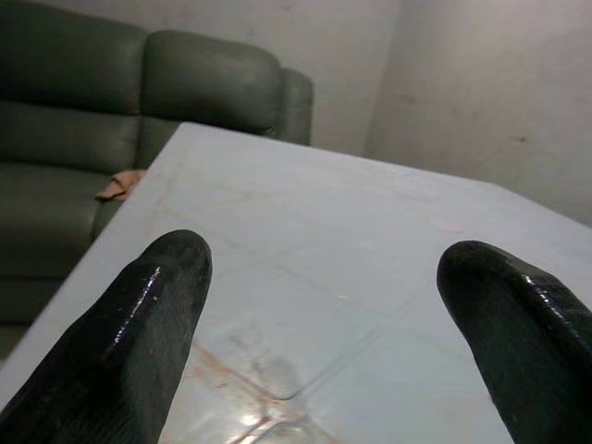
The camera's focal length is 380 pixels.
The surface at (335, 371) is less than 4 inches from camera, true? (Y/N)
N.

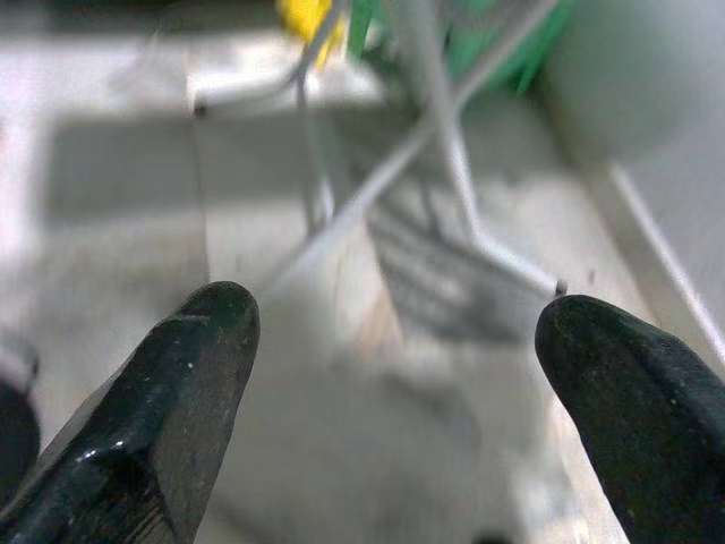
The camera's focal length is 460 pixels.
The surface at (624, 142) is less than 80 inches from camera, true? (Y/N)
Y.

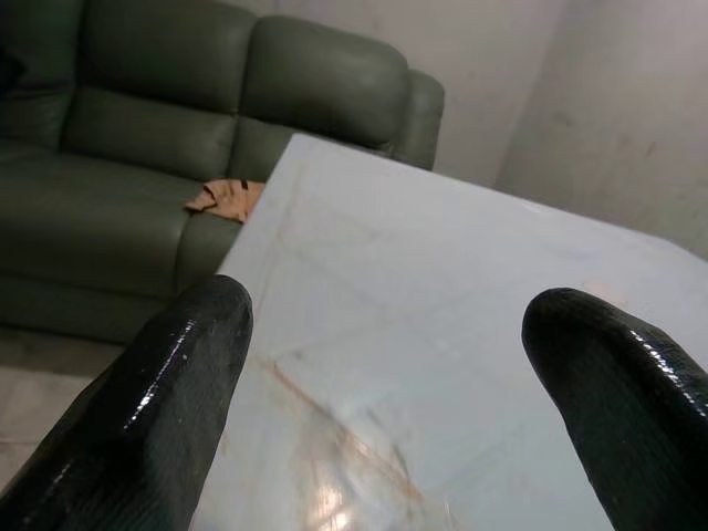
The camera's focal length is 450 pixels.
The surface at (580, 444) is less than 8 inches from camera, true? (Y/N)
Y.

